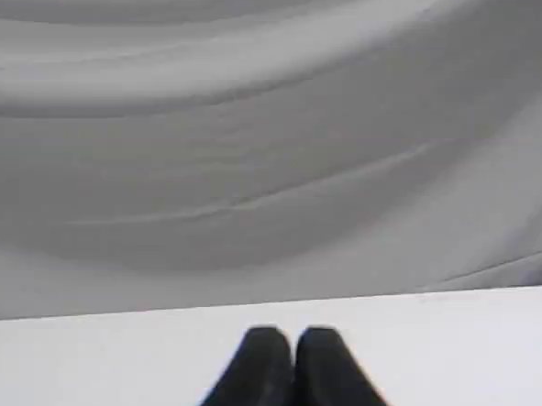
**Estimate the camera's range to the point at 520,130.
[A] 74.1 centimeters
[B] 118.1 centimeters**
[B] 118.1 centimeters

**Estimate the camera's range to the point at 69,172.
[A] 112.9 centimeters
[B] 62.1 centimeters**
[A] 112.9 centimeters

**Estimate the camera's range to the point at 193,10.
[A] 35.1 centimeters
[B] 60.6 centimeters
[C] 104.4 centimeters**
[C] 104.4 centimeters

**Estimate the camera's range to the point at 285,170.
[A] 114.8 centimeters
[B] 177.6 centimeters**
[A] 114.8 centimeters

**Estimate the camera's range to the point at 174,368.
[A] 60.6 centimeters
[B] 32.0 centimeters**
[A] 60.6 centimeters

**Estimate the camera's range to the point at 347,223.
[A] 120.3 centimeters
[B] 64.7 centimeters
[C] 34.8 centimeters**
[A] 120.3 centimeters

